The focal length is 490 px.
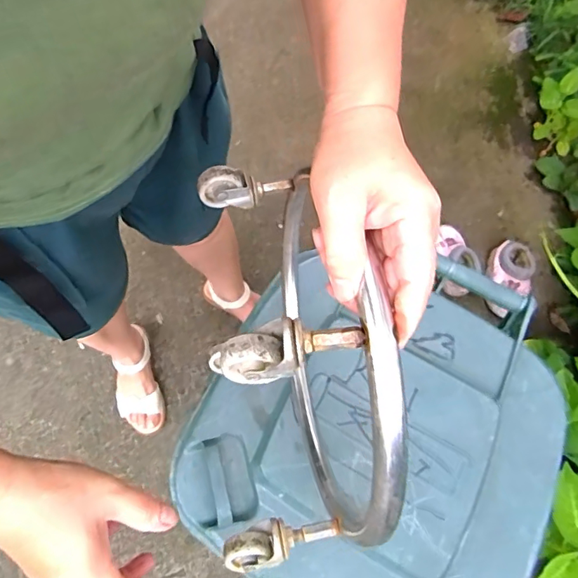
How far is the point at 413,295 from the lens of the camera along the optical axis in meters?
0.271

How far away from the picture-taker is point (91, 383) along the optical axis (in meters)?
1.045

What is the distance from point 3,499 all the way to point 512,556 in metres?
0.490

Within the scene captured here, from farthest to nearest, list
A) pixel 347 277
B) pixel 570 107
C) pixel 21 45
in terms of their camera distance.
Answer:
pixel 570 107 → pixel 347 277 → pixel 21 45

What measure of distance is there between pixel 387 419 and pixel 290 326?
0.073 meters

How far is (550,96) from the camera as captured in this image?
1252 mm

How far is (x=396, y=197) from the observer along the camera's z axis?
26.3 cm

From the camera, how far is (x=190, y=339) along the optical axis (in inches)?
42.92

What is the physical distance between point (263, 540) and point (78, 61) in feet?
1.187

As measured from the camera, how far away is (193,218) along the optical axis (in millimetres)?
602

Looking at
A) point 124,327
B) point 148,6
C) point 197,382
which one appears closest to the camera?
point 148,6

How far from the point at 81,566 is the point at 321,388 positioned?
0.321 meters

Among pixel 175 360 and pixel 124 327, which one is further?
pixel 175 360

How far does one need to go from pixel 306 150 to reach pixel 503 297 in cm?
73.1

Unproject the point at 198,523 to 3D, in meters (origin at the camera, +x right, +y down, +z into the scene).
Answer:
(-0.098, 0.245, 0.527)

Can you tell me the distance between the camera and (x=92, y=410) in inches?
40.84

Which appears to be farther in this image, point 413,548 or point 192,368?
point 192,368

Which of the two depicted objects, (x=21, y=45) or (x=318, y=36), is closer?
(x=21, y=45)

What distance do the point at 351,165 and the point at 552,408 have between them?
461mm

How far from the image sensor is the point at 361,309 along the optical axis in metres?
0.282

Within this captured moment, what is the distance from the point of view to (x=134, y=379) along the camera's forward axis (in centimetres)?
100.6

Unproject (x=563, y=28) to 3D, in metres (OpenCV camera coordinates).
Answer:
(0.763, -0.737, 1.400)

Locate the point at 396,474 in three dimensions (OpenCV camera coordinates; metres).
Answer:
(0.057, 0.101, 0.287)
